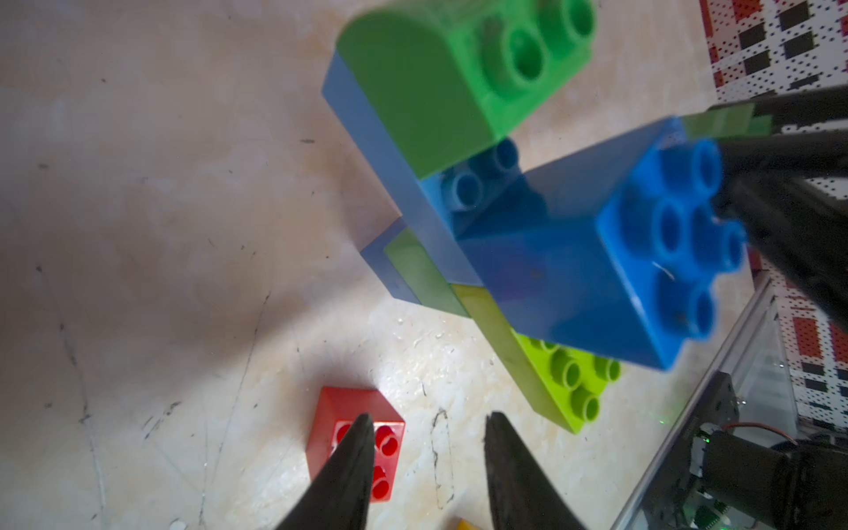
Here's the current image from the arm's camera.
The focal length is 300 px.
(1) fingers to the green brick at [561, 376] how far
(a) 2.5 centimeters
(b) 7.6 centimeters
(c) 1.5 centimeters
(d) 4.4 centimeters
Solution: (d) 4.4 centimeters
